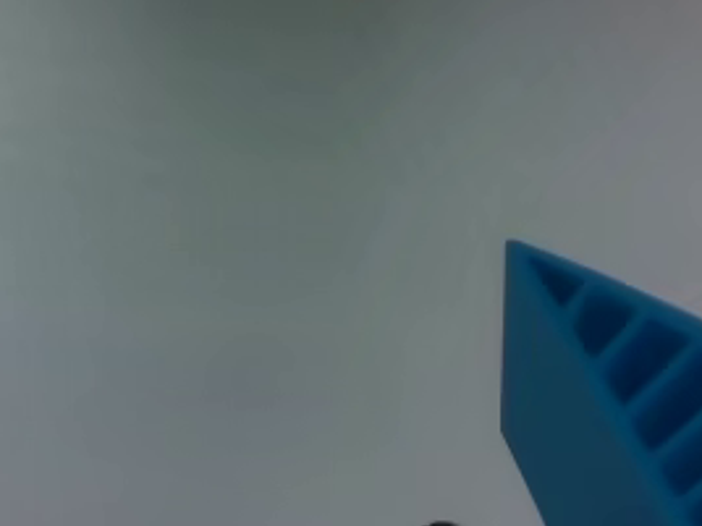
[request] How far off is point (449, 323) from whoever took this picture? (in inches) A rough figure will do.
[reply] 16 in.
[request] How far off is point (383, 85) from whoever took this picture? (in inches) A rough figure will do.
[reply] 15 in.
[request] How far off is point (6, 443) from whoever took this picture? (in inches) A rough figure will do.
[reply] 16 in.
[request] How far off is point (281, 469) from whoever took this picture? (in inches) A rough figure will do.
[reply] 17 in.
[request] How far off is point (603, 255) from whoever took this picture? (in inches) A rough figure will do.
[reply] 16 in.
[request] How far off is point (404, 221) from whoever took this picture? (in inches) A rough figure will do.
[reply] 16 in.
